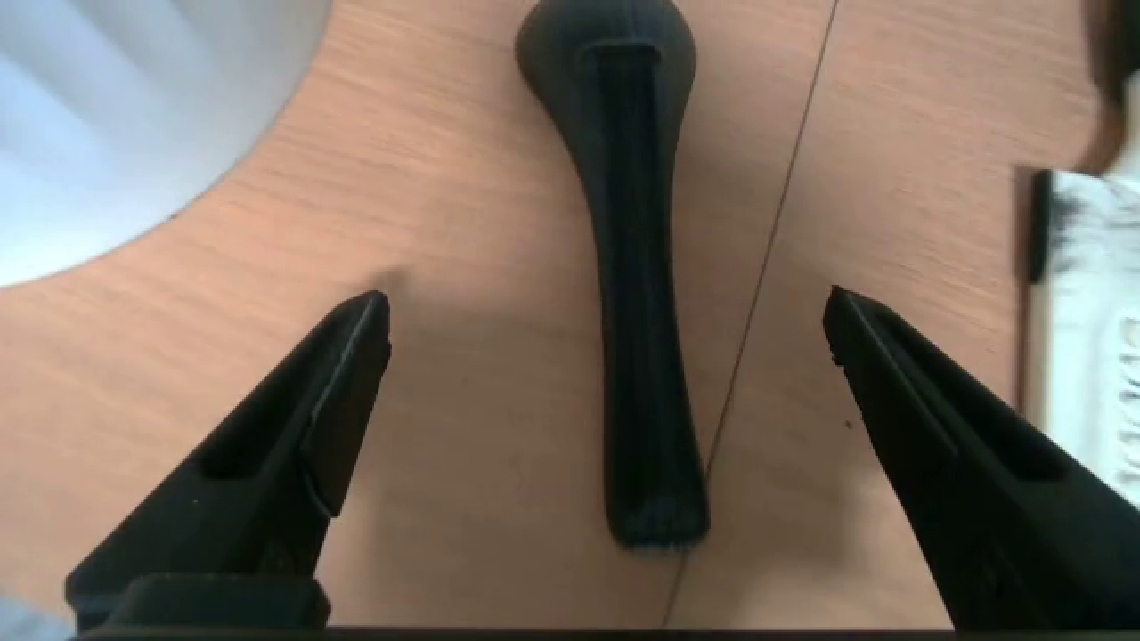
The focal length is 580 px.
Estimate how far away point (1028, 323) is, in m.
0.148
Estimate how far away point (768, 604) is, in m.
0.134
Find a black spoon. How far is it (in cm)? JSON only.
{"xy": [602, 50], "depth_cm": 14.9}
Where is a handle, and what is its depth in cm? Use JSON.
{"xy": [654, 474], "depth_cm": 13.0}
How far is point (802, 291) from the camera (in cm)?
15.2
